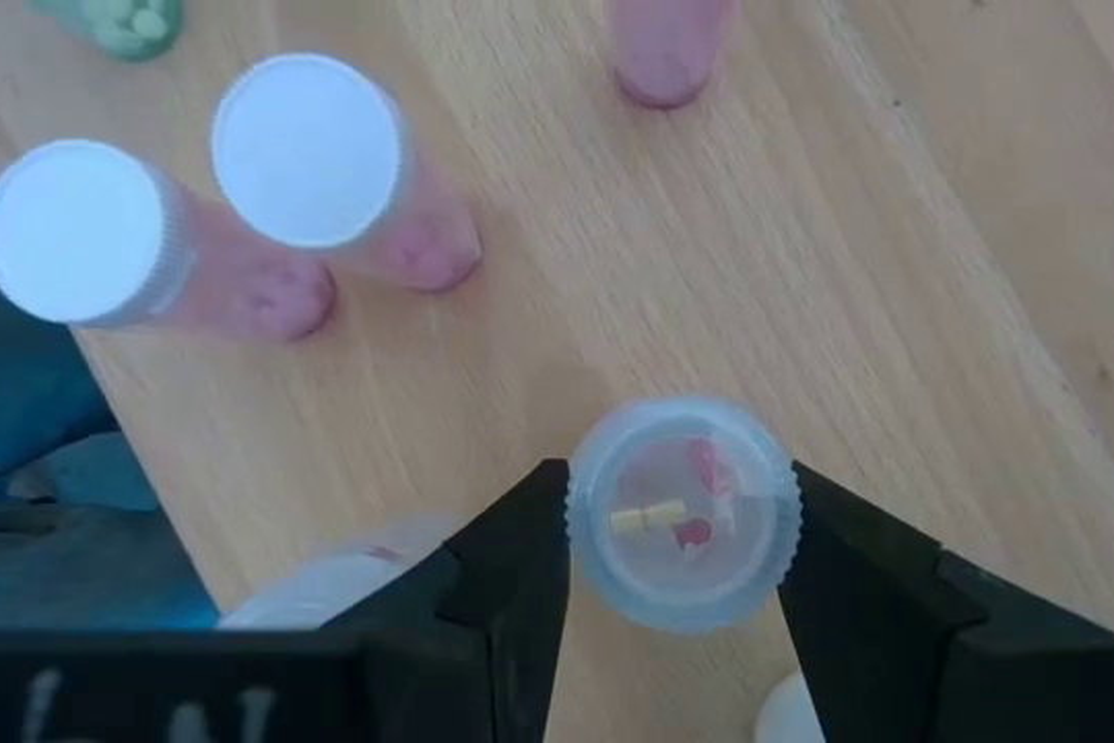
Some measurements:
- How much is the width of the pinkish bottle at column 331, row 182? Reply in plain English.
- 2.3 cm or so.
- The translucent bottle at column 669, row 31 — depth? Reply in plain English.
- Roughly 12.5 cm from the viewpoint.
